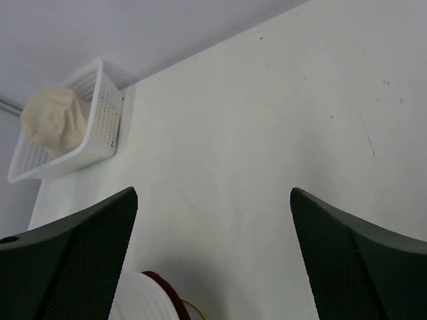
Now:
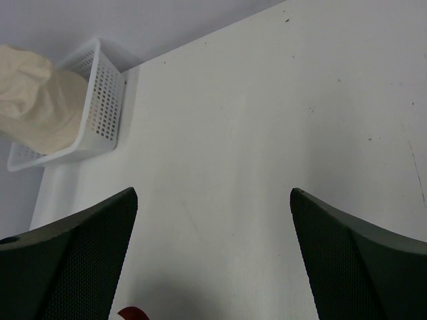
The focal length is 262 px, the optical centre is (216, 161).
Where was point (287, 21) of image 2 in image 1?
[261, 38]
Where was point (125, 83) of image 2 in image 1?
[123, 99]
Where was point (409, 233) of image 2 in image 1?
[366, 180]
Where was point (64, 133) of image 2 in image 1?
[68, 141]
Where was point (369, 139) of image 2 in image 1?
[331, 117]
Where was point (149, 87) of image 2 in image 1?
[145, 100]
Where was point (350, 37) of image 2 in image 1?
[310, 46]
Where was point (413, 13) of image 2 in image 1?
[352, 27]
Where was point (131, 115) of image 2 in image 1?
[129, 125]
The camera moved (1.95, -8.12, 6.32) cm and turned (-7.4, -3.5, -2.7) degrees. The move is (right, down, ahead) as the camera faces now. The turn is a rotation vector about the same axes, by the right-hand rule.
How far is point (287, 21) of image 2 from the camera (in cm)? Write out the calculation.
In image 1: (261, 38)
Lens distortion: small
With the camera's turn undone = (261, 38) rotated by (7.4, 3.5, 2.7) degrees = (289, -5)
Shift in y = -5 - 21 = -26 px
Pixels from centre = -5 - 161 = -166 px
Depth = (focal length * move down - pixels from centre * move ahead) / shift = (262 * (-8.12) - (-166) * 6.32) / (-26) = (-2127.44 - (-1049.12)) / (-26) = -1078.32 / (-26) = 41.5 cm
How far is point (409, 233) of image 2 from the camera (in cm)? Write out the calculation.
In image 1: (366, 180)
Lens distortion: small
With the camera's turn undone = (366, 180) rotated by (7.4, 3.5, 2.7) degrees = (387, 154)
Shift in y = 154 - 233 = -79 px
Pixels from centre = 154 - 161 = -7 px
Depth = (focal length * move down - pixels from centre * move ahead) / shift = (262 * (-8.12) - (-7) * 6.32) / (-79) = (-2127.44 - (-44.24)) / (-79) = -2083.2 / (-79) = 26.4 cm
